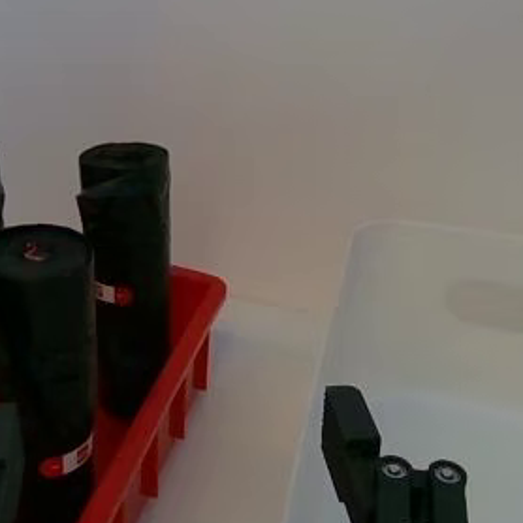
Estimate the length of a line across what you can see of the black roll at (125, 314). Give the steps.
Actual size ≈ 15.6 cm
Edges: (122, 143), (127, 416)
Size in pixels = √((127 − 122)² + (416 − 143)²) = 273 px
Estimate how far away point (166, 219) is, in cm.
39.5
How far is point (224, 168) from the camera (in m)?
0.532
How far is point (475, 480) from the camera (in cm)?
39.3
